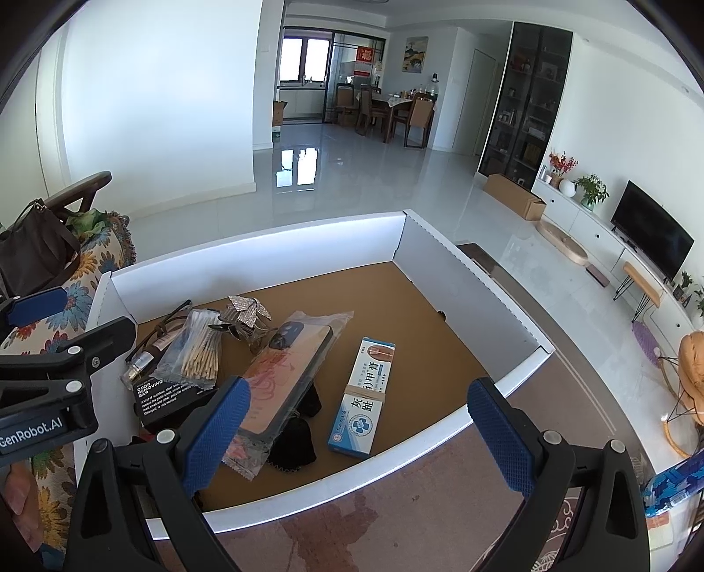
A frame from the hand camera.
Looking through the camera, point <346, 153> is about 273 cm away.
The direct distance between point <440, 128> and point <429, 298> works out to 424 cm.
The camera is separated from point <278, 210> by 157 cm.
The camera sees point <527, 102> at a depth of 190 cm.
